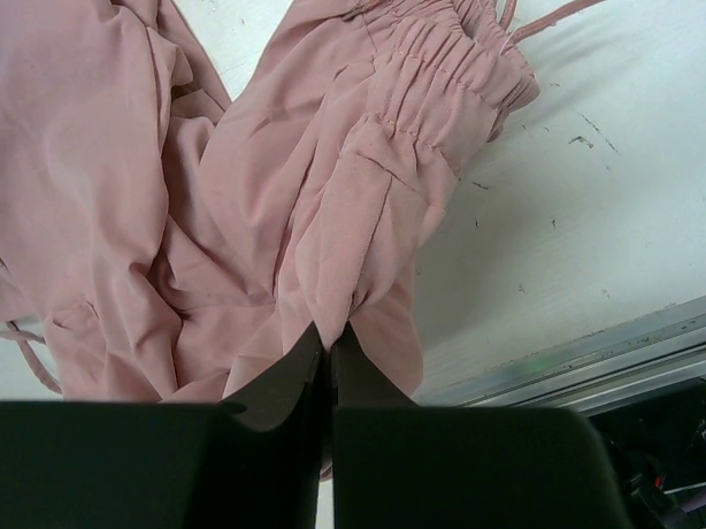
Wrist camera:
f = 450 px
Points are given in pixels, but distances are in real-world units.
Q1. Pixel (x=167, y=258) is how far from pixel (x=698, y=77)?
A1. 0.362 metres

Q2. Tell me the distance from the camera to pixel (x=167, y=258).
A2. 0.321 metres

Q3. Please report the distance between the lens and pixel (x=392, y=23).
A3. 0.248 metres

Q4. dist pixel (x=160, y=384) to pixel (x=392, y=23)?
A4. 0.291 metres

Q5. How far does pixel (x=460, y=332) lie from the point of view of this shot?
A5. 0.333 metres

